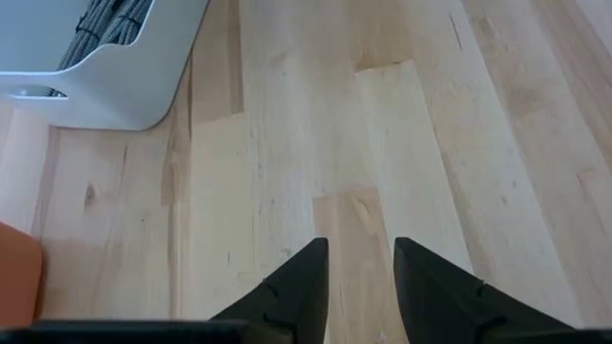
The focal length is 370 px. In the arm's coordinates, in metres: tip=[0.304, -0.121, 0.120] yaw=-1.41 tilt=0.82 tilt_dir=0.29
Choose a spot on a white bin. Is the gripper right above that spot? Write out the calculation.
White bin: at (20, 15)
Spot straight below the gripper: (372, 309)
Gap right in the picture ≈ -0.265 m
Gap up in the picture ≈ 0.225 m
Picture right, in the arm's axes = (cos(yaw), sin(yaw)) = (cos(-1.41), sin(-1.41)) = (0.160, -0.987)
Picture up, in the arm's axes = (-sin(yaw), cos(yaw)) = (0.987, 0.160)
Move = gap right × picture right + gap up × picture up = -0.265 × (0.160, -0.987) + 0.225 × (0.987, 0.160) = (0.180, 0.298) m
New position = tip + move = (0.304, -0.121) + (0.180, 0.298) = (0.484, 0.177) m
Distance to move = √(0.180² + 0.298²) = 0.348 m
Lined up (within 0.02 m)? 0.348 ≥ 0.02, so no
